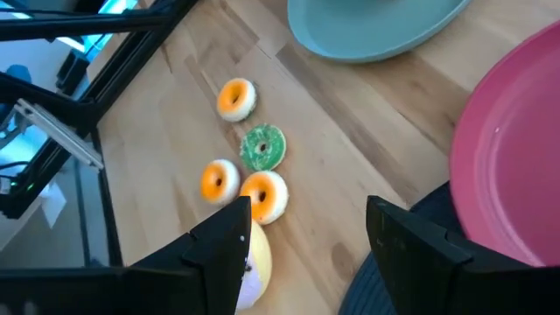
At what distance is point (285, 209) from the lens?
262 millimetres

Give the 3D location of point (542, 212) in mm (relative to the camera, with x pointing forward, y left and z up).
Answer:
(165, -152, -32)

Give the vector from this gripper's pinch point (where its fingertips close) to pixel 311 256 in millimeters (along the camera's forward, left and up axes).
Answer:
(127, -12, -64)

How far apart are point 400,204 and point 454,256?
0.524 feet

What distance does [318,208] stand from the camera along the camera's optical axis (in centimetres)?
24.5

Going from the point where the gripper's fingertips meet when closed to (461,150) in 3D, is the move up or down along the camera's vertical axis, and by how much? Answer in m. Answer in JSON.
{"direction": "up", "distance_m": 0.024}

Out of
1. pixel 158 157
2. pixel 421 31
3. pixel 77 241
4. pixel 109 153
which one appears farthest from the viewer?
pixel 77 241

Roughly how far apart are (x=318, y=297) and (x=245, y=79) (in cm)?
24.7

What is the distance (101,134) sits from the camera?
1.649ft

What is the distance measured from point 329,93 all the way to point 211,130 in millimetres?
155

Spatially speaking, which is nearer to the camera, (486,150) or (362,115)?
(486,150)

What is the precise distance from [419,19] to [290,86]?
131 millimetres

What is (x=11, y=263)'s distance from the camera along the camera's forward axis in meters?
2.63

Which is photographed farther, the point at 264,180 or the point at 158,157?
the point at 158,157

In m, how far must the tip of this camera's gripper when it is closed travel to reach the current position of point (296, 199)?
0.15

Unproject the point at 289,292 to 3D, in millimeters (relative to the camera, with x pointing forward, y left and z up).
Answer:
(238, -4, -113)

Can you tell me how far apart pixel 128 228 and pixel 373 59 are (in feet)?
1.20

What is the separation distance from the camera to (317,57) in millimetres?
293

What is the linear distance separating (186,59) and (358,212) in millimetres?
342

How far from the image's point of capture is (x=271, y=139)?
0.27m

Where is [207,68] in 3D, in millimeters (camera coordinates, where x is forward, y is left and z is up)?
(388, 105, 123)

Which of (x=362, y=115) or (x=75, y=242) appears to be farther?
(x=75, y=242)

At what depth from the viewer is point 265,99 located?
0.31 meters

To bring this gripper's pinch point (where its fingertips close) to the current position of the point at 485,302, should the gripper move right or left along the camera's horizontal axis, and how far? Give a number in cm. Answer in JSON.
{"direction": "right", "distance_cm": 2.6}

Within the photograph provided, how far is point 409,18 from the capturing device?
0.809ft

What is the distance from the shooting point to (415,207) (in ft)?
0.67

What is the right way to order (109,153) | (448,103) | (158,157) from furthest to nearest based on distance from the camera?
(109,153) → (158,157) → (448,103)
